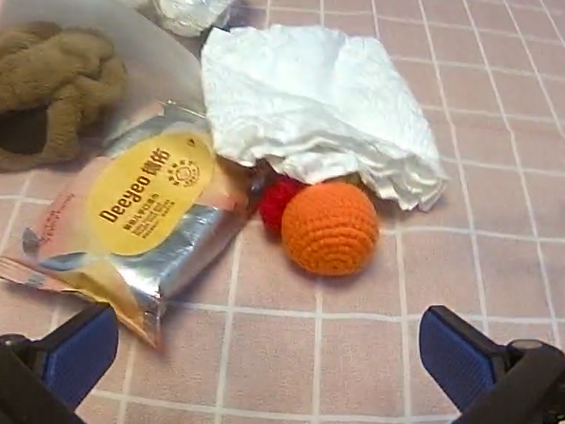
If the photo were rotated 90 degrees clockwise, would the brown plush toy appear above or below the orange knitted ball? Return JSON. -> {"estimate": "above"}
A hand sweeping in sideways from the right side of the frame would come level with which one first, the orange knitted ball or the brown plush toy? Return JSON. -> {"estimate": "the orange knitted ball"}
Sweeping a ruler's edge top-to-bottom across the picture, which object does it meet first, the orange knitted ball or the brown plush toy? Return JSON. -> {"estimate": "the brown plush toy"}
